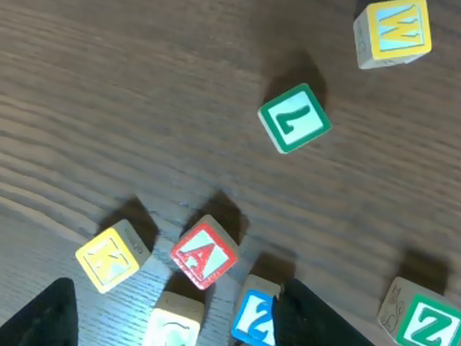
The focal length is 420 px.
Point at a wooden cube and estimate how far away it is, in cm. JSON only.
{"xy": [175, 320], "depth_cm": 24.5}
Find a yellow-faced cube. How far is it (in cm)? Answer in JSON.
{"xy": [112, 256], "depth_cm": 25.1}
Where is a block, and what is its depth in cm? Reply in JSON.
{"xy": [423, 323], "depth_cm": 22.3}
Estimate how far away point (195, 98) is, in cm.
27.1
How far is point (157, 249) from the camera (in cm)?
27.7
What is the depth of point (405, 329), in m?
0.224
